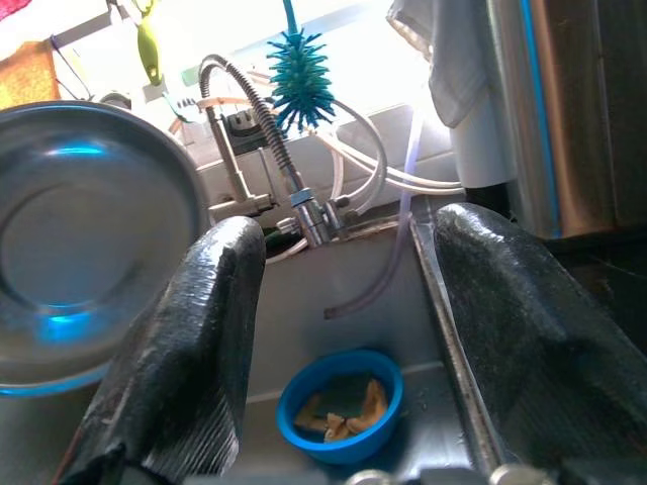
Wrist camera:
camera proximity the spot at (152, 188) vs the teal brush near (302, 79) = spot at (152, 188)
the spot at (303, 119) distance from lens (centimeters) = 35.9
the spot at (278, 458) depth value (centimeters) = 49.7
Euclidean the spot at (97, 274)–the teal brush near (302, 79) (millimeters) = 225
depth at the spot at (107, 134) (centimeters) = 29.4
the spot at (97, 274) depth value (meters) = 0.289
